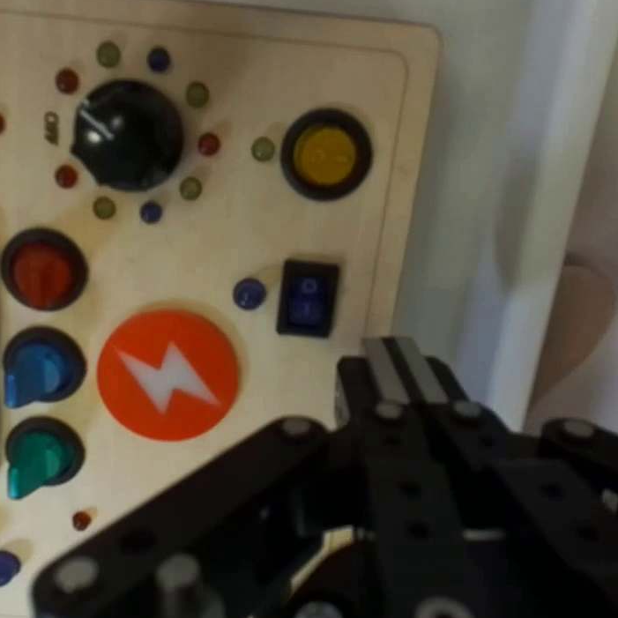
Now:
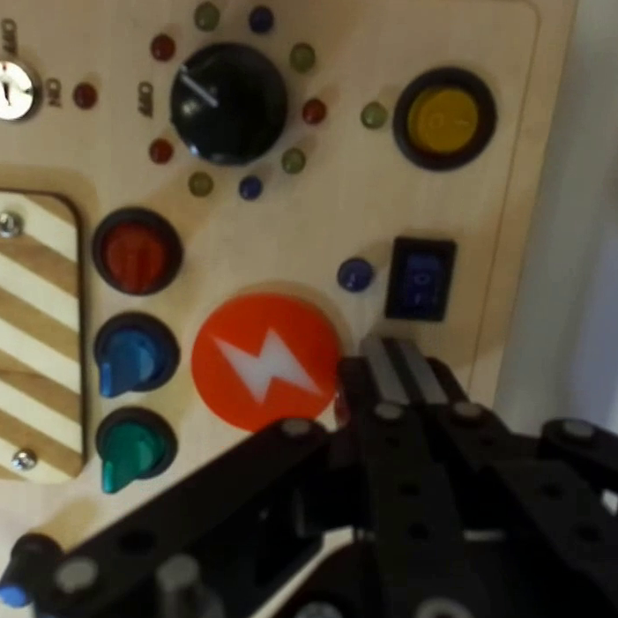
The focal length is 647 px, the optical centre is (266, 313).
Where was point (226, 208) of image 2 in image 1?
[128, 231]
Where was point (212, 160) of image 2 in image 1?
[115, 186]
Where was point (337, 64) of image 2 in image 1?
[229, 102]
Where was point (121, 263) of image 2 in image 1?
[27, 280]
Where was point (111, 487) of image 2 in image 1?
[17, 493]
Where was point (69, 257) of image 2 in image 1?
out of view
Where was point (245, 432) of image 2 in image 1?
[149, 440]
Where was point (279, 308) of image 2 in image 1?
[179, 323]
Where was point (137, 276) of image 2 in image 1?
[42, 293]
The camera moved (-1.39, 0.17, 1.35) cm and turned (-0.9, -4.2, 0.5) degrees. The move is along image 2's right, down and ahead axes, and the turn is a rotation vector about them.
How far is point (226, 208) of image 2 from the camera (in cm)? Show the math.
In image 1: (128, 231)
Lens distortion: small
Corrected for the turn = (128, 231) rotated by (0.9, 4.2, -0.5) degrees = (176, 223)
Parallax in x = 176 - 226 = -50 px
Pixels from centre = 176 - 266 = -90 px
Depth = (focal length × move right - pixels from centre × move ahead) / parallax = (647 × (-1.39) - (-90) × 1.35) / (-50) = (-899.33 - (-121.5)) / (-50) = -777.83 / (-50) = 15.6 cm
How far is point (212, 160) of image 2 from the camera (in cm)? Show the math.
In image 1: (115, 186)
Lens distortion: small
Corrected for the turn = (115, 186) rotated by (0.9, 4.2, -0.5) degrees = (163, 178)
Parallax in x = 163 - 212 = -49 px
Pixels from centre = 163 - 266 = -103 px
Depth = (focal length × move right - pixels from centre × move ahead) / parallax = (647 × (-1.39) - (-103) × 1.35) / (-49) = (-899.33 - (-139.05)) / (-49) = -760.28 / (-49) = 15.5 cm
